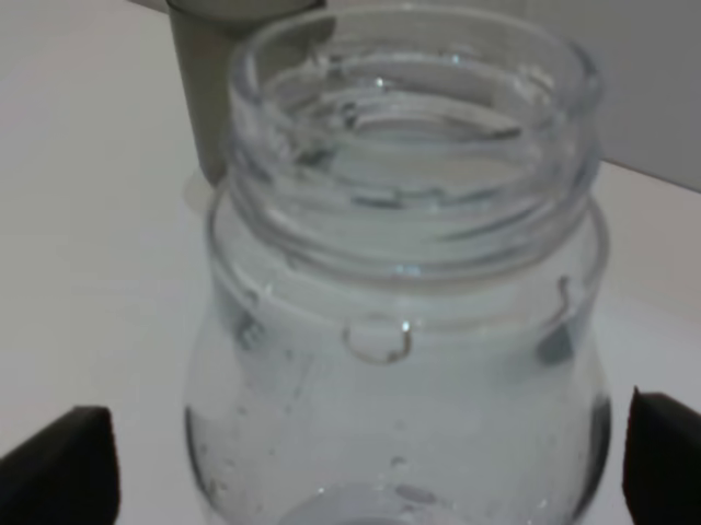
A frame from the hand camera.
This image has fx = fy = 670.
pixel column 681, row 85 further from lens than pixel column 599, row 361
Write 1 for yes and 0 for no. 1
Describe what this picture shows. A clear, open-topped jar stands on a pale surface between two dark gripper tips, with part of a grey container behind it.
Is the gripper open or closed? It is open.
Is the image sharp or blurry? The image is somewhat soft and blurry.
is pixel column 171, row 244 closer than 100 millimeters to the camera
Write 1 for yes and 0 for no. 0
